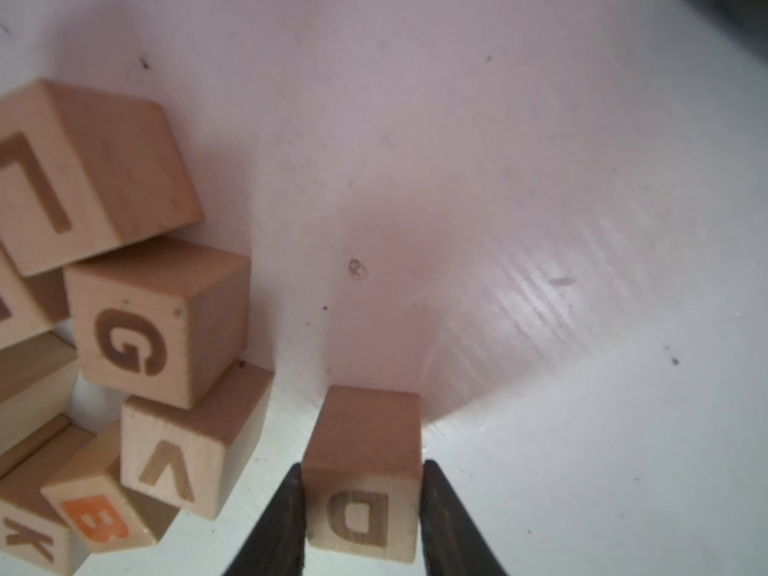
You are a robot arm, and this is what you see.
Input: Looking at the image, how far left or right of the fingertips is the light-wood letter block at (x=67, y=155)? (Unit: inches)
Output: left: 2.3 inches
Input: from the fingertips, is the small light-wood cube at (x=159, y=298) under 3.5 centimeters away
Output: no
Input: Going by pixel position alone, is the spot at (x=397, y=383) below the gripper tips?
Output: no
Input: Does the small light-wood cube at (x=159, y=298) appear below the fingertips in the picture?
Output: no
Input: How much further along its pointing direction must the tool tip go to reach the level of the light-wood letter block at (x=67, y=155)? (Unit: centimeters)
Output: 0.5 centimeters
